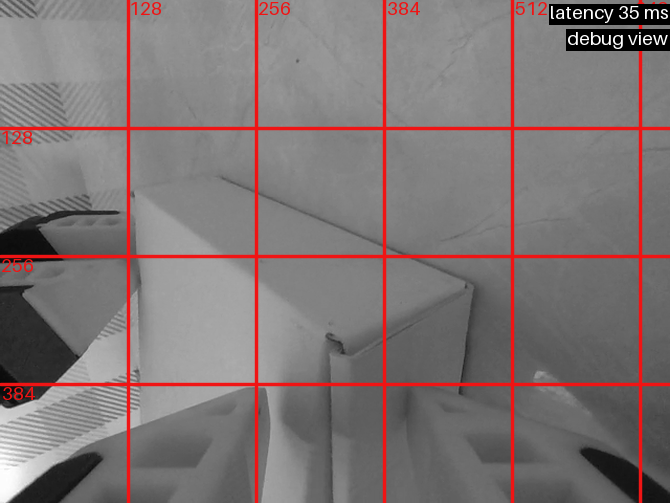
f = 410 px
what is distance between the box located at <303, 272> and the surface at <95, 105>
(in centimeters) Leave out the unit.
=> 41
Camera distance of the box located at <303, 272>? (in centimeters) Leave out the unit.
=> 11
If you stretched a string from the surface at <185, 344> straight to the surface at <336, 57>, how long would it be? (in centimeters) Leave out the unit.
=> 11
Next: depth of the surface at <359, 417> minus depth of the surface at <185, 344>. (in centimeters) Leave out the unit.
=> -7
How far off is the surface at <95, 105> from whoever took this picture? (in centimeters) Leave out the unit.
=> 41
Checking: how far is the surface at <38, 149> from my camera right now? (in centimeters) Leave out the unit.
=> 63
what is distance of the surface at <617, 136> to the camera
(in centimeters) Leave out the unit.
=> 7
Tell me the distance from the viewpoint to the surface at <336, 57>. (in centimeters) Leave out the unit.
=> 12
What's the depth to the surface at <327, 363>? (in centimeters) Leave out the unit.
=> 8
